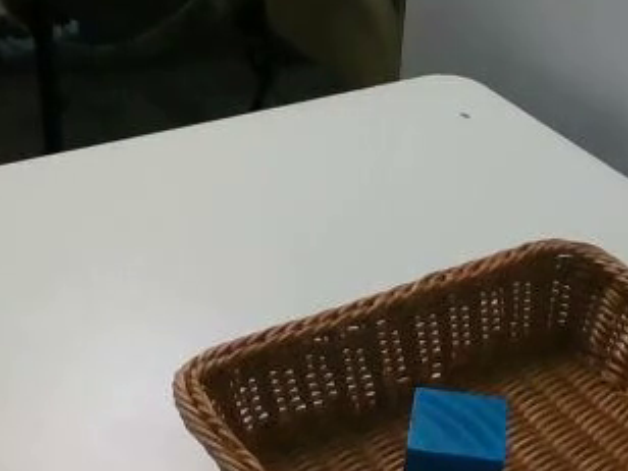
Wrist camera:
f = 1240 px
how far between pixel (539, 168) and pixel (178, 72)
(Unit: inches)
Approximately 81.7 in

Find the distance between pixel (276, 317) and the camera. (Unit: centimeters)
Approximately 81.3 cm

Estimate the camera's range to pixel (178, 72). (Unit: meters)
Approximately 3.002 m

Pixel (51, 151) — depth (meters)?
Approximately 1.537 m

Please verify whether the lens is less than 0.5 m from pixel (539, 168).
No

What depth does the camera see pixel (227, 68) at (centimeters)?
Approximately 303.8 cm

